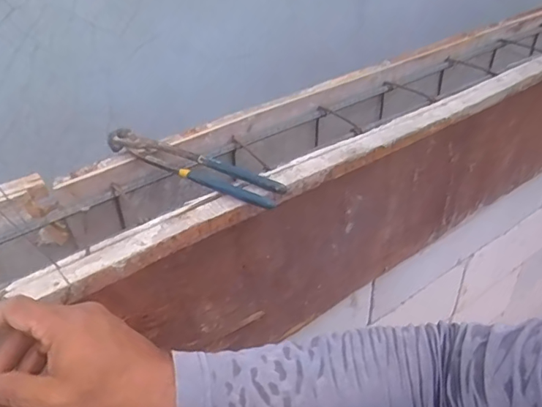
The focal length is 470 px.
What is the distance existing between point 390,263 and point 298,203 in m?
0.30

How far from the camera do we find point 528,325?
34.3 cm

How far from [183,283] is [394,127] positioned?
329 millimetres

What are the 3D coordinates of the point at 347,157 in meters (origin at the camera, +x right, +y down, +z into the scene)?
(0.091, -0.055, 0.556)

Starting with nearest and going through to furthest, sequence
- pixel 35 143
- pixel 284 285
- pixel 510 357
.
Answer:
pixel 510 357, pixel 284 285, pixel 35 143

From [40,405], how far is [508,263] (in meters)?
1.20

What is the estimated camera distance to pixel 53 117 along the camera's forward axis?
119.1 centimetres

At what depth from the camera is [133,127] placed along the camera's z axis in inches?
50.87

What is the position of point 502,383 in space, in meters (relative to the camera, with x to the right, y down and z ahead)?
(0.164, 0.128, 0.323)

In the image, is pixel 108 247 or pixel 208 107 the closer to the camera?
pixel 108 247

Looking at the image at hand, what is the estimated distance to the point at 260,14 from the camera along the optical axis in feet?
4.58

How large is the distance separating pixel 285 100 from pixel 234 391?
1.366ft

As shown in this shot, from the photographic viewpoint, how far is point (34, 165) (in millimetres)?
1222

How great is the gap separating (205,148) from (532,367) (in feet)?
1.44

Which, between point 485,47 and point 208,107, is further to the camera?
point 208,107

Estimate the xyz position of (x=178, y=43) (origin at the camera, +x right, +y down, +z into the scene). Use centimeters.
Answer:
(-24.7, -43.2, 129.7)

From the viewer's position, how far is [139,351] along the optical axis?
35.5 cm

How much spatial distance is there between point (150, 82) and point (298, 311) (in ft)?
2.71

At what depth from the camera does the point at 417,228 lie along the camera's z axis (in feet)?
2.62

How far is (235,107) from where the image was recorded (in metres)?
1.53

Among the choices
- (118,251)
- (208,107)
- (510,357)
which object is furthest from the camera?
(208,107)

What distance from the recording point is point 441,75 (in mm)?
794

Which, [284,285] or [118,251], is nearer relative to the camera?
[118,251]
